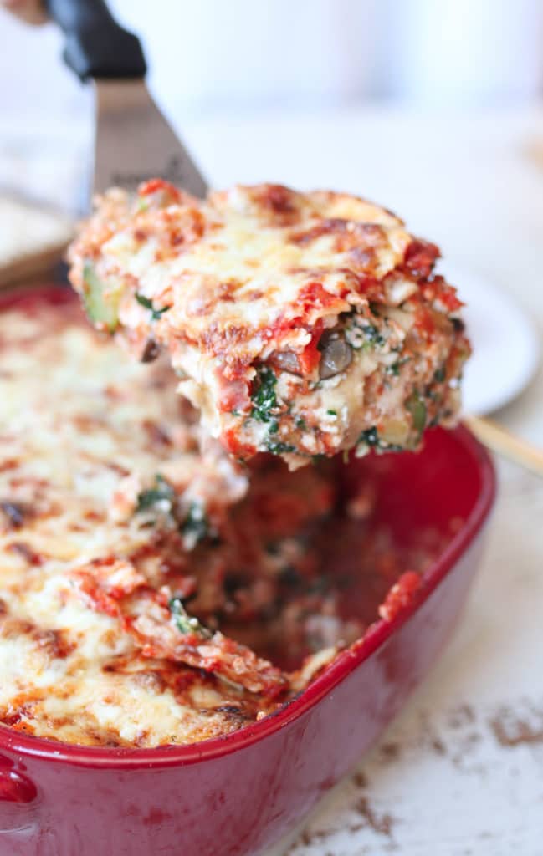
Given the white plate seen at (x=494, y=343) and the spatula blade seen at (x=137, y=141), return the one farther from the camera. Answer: The white plate is deeper.
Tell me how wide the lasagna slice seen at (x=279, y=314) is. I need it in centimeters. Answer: Roughly 7.5 centimeters.
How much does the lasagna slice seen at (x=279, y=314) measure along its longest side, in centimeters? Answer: Looks like 11.1 centimeters.
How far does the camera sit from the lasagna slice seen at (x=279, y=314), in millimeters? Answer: It's roughly 370 millimeters from the lens.
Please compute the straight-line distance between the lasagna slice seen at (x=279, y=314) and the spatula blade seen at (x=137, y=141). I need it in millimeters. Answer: They're about 149 millimeters apart.
